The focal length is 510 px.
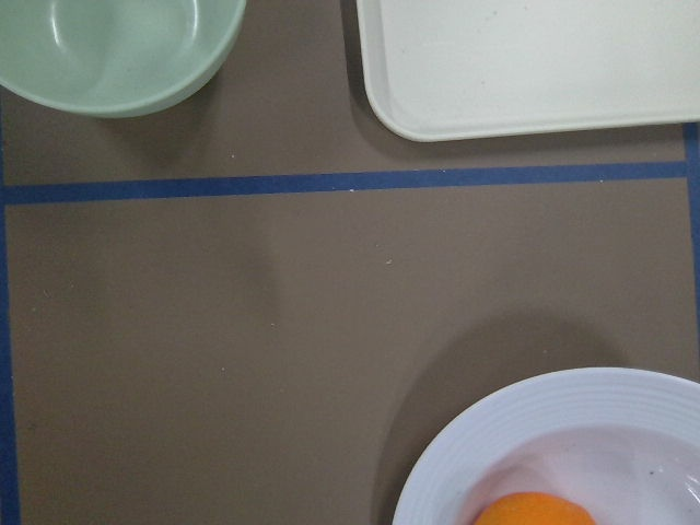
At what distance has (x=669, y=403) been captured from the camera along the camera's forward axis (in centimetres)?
26.8

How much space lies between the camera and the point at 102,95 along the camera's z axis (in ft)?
0.836

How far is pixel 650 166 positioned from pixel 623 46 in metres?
0.072

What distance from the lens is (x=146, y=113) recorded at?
9.18 inches

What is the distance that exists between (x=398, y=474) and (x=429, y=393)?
4.8cm

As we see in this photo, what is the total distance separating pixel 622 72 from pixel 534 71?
0.054 metres

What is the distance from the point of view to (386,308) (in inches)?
11.24

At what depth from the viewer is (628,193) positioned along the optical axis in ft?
0.982

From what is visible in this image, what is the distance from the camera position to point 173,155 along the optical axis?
0.904 feet

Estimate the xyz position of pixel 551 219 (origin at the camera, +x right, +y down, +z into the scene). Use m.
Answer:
(0.117, -0.026, 0.295)

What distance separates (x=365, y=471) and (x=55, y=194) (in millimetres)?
226

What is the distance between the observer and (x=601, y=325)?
0.974 ft

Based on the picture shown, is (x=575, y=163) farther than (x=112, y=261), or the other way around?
(x=575, y=163)

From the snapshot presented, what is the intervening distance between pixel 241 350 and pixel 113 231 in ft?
0.308

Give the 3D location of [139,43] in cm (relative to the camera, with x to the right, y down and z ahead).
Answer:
(-11.0, -11.6, 26.5)

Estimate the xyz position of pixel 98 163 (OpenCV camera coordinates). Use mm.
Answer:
(-135, -54, 272)

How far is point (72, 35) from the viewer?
0.859 ft

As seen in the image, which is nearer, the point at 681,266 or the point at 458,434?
the point at 458,434

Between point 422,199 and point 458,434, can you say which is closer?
point 458,434

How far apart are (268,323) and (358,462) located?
0.303ft

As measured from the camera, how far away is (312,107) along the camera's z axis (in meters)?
0.282
